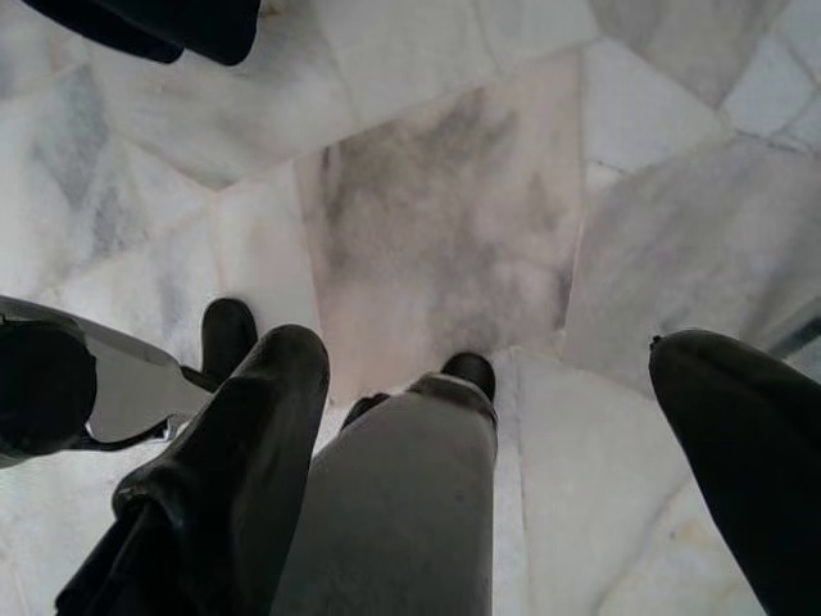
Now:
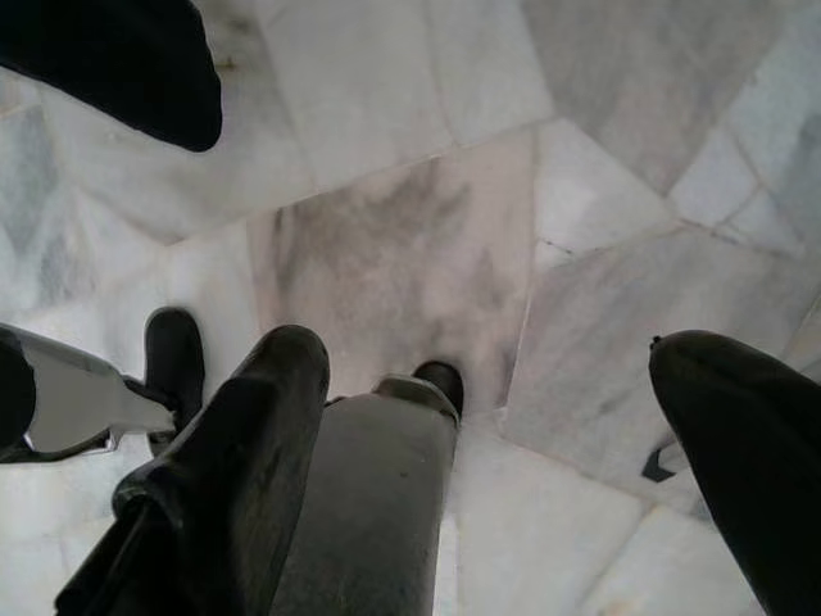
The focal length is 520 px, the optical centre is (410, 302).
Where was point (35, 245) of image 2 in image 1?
[88, 199]
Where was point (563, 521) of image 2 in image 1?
[628, 444]
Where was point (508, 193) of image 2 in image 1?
[555, 116]
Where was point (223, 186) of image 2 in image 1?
[270, 129]
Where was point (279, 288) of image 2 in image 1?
[329, 225]
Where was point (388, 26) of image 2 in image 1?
out of view
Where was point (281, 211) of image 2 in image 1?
[328, 148]
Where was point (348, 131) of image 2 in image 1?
[391, 66]
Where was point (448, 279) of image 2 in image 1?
[498, 205]
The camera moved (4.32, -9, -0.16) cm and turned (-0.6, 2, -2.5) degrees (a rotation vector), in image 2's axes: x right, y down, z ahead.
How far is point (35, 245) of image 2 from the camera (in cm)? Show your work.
Same point in image 1: (88, 199)
Lens distortion: small
Corrected for the turn = (88, 199) rotated by (0.6, -2, 2.5) degrees = (67, 176)
Shift in y = 176 - 245 = -69 px
Pixels from centre = 176 - 302 = -126 px
Depth = (focal length * move down - pixels from centre * move ahead) / shift = (520 * (-9) - (-126) * (-0.16)) / (-69) = (-4680 - 20.16) / (-69) = -4700.16 / (-69) = 68.1 cm
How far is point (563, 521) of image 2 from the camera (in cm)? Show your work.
Same point in image 1: (628, 444)
Lens distortion: small
Corrected for the turn = (628, 444) rotated by (0.6, -2, 2.5) degrees = (600, 445)
Shift in y = 445 - 521 = -76 px
Pixels from centre = 445 - 302 = 143 px
Depth = (focal length * move down - pixels from centre * move ahead) / shift = (520 * (-9) - 143 * (-0.16)) / (-76) = (-4680 - (-22.88)) / (-76) = -4657.12 / (-76) = 61.3 cm
